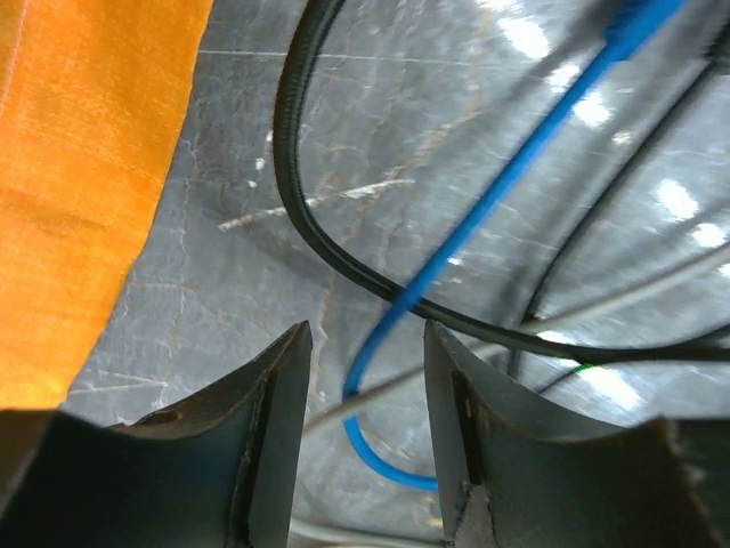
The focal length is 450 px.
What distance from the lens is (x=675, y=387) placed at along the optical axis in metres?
0.21

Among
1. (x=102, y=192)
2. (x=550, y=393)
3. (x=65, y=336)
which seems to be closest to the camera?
(x=550, y=393)

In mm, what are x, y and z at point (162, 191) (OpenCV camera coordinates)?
(-69, -28, 147)

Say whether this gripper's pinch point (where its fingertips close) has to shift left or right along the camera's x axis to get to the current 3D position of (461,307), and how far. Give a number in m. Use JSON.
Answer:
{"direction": "right", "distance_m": 0.038}

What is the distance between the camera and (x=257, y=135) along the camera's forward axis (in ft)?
0.46

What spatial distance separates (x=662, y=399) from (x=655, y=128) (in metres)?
0.14

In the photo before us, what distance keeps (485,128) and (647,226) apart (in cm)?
7.8

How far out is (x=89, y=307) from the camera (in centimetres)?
16.2

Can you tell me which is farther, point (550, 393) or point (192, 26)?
point (192, 26)

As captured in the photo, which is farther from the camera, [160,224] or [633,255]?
[633,255]

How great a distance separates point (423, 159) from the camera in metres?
0.15

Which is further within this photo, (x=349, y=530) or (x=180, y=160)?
(x=349, y=530)

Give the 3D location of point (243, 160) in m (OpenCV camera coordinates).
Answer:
(-0.041, -0.037, 0.144)

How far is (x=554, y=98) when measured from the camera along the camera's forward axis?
144 millimetres

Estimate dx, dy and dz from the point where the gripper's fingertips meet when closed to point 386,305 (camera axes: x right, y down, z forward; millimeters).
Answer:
(7, -7, 26)

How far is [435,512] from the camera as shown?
243mm

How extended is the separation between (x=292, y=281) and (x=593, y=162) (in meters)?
0.12

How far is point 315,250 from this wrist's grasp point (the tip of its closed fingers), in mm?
35

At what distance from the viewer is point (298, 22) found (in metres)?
0.13

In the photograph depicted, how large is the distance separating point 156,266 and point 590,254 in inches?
6.42

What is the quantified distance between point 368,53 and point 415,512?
22.4cm

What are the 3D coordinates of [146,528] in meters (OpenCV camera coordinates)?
(-0.032, 0.036, 0.064)

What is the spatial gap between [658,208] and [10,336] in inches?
9.45

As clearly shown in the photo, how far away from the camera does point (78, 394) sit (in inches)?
7.16

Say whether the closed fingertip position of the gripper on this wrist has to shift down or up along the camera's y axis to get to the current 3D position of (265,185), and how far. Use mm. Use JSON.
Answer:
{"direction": "up", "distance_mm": 49}

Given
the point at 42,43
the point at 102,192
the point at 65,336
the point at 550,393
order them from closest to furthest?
the point at 550,393 < the point at 42,43 < the point at 102,192 < the point at 65,336

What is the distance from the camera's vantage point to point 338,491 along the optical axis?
0.745 feet
